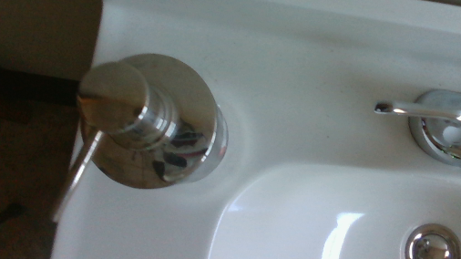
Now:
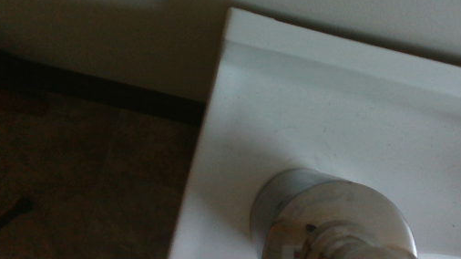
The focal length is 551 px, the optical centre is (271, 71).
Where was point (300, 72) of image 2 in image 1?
[172, 4]
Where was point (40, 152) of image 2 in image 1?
[26, 158]
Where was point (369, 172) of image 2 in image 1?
[247, 94]
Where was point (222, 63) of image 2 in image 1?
[105, 4]
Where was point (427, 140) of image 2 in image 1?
[300, 62]
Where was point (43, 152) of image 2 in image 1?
[29, 158]
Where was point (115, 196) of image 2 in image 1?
hidden
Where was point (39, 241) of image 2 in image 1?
[30, 243]
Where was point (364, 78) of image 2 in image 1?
[223, 1]
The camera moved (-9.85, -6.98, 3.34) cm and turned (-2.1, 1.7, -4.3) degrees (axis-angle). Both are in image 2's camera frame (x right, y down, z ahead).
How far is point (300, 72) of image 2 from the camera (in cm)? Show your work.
In image 1: (172, 4)
Lens distortion: small
Corrected for the turn = (172, 4) rotated by (2.1, -1.7, 4.3) degrees = (161, -25)
Parallax in x = 161 − 300 = -139 px
Pixels from centre = 161 − 271 = -110 px
Depth = (focal length × move right − pixels from centre × move ahead) ÷ parallax = (551 × (-9.85) − (-110) × 3.34) ÷ (-139) = (-5427.35 − (-367.4)) ÷ (-139) = -5059.95 ÷ (-139) = 36.4 cm
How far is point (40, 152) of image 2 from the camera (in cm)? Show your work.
In image 1: (26, 158)
Lens distortion: small
Corrected for the turn = (26, 158) rotated by (2.1, -1.7, 4.3) degrees = (2, 119)
Parallax in x = 2 − 40 = -38 px
Pixels from centre = 2 − 271 = -269 px
Depth = (focal length × move right − pixels from centre × move ahead) ÷ parallax = (551 × (-9.85) − (-269) × 3.34) ÷ (-38) = (-5427.35 − (-898.46)) ÷ (-38) = -4528.89 ÷ (-38) = 119.2 cm
